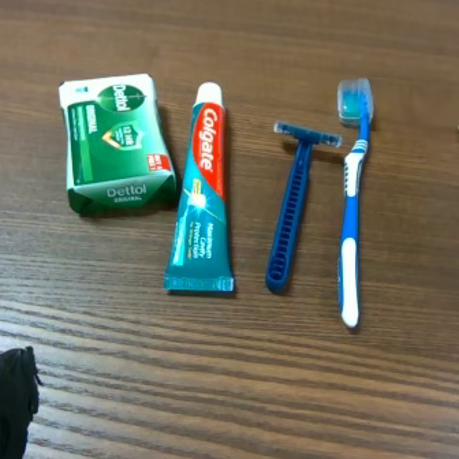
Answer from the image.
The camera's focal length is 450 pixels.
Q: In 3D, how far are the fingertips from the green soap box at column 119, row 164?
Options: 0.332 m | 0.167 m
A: 0.167 m
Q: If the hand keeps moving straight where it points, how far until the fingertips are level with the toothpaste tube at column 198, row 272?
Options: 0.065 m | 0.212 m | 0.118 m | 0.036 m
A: 0.118 m
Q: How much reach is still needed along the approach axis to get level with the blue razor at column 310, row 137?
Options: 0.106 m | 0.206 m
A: 0.206 m
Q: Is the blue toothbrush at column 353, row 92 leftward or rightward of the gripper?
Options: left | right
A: right
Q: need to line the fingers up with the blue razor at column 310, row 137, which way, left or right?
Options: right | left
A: right
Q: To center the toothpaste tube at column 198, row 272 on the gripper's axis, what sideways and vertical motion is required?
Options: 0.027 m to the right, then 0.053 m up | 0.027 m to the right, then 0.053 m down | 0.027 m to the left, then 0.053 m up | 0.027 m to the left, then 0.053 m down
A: 0.027 m to the left, then 0.053 m down
